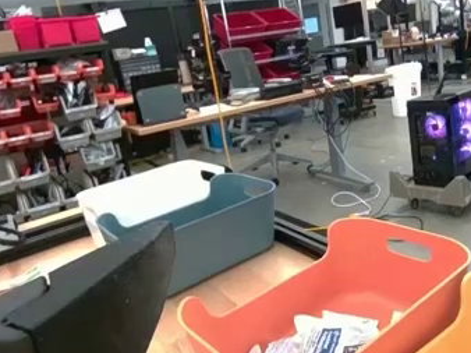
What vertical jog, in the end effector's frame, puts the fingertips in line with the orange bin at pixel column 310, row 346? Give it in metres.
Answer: 0.20 down
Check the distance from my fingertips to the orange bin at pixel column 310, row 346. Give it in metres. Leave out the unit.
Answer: 0.27
